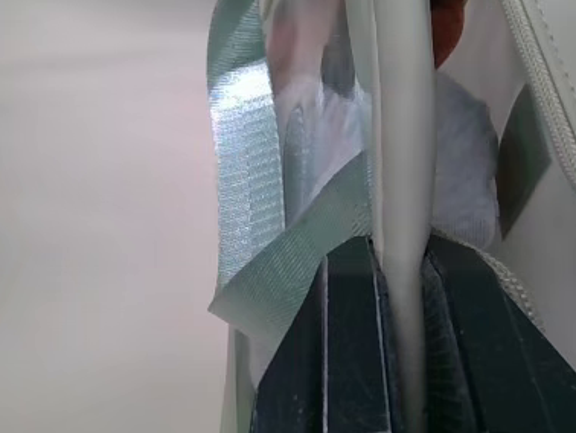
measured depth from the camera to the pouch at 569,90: 3.7 inches
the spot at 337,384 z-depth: 2.4 inches
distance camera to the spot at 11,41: 11.9 inches
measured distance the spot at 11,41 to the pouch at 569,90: 11.1 inches
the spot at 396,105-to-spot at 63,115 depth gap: 7.8 inches
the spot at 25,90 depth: 11.3 inches
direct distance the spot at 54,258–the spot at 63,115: 3.0 inches
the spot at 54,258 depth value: 9.5 inches
